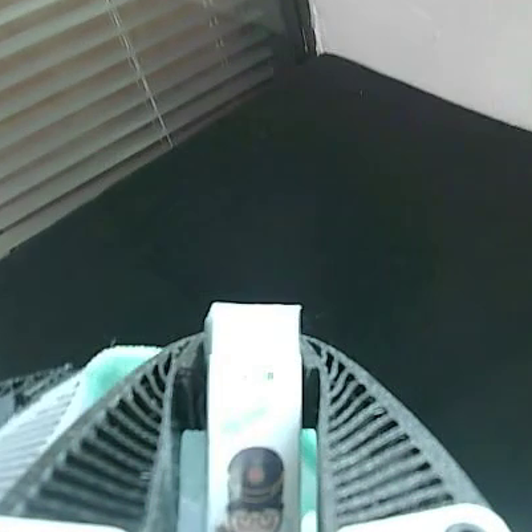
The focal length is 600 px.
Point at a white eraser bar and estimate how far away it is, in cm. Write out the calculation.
Location: (251, 338)
Opposite edges: (208, 439), (298, 440)
Apparent size = √((298 - 208)² + (440 - 439)²) = 90 px
Actual size ≈ 1.7 cm
Depth = focal length · actual size / apparent size = 600 · 1.7 / 90 = 11.3 cm
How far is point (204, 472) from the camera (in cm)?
11.2
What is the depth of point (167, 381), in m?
0.115
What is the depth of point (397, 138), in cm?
56.7
